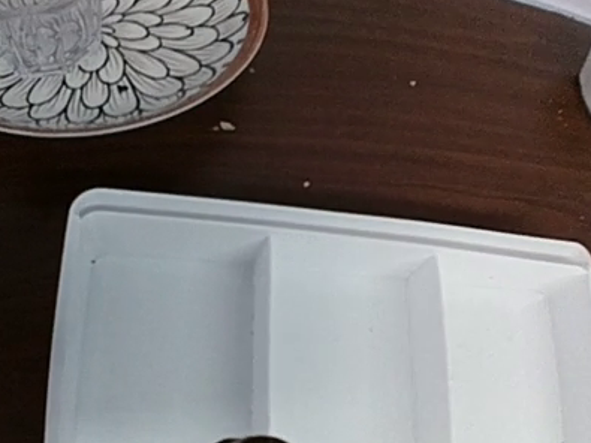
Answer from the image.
distant one of pixel (542,207), pixel (17,361): Pixel (542,207).
depth reading for pixel (352,99): 31.2 cm.
z offset pixel (370,68) from pixel (15,249): 11.6 cm.
depth to pixel (398,160): 29.9 cm.
distance camera to pixel (404,81): 33.3 cm.
pixel (398,160) → pixel (370,68) length: 7.5 cm.
pixel (542,207) distance from pixel (17,361): 32.6 cm.
